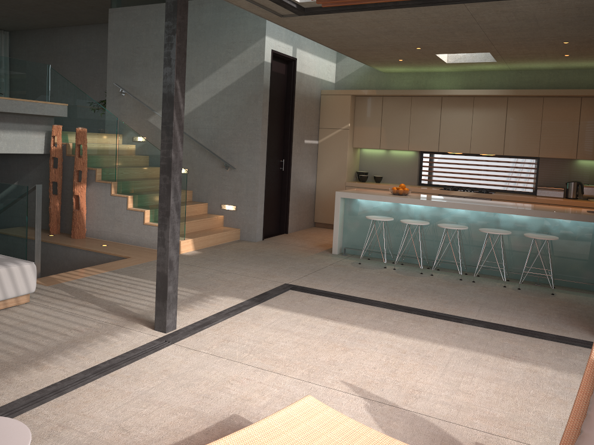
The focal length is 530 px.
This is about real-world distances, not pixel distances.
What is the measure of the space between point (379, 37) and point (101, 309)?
456 cm

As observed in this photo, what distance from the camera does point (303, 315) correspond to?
491 centimetres

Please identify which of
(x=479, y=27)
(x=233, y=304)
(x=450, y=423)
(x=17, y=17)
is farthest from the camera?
(x=17, y=17)

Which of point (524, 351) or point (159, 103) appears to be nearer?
point (524, 351)

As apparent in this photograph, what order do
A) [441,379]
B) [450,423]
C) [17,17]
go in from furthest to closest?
[17,17]
[441,379]
[450,423]

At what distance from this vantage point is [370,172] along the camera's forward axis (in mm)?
10014

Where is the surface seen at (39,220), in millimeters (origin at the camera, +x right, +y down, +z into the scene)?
(-2733, -28, 5616)

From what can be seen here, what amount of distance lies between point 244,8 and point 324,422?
4383 mm

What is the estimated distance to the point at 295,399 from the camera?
10.9ft

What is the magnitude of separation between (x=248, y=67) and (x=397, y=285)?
4077 mm

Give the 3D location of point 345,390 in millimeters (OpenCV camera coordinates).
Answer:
(312, 1072, 3488)

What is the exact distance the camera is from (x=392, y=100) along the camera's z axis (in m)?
9.26

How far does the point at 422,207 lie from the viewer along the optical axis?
7121 mm

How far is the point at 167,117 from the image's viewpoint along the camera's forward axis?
4.02 meters

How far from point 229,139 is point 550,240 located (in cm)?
476

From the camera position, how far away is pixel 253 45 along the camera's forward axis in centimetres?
787

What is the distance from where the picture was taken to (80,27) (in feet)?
43.3

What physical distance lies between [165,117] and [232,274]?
2.58 meters

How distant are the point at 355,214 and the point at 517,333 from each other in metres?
3.25

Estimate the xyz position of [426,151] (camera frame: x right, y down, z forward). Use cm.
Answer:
(226, -124, 911)

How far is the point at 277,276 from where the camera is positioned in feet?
20.4

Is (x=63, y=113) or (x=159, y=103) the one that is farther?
(x=159, y=103)

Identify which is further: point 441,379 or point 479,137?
point 479,137
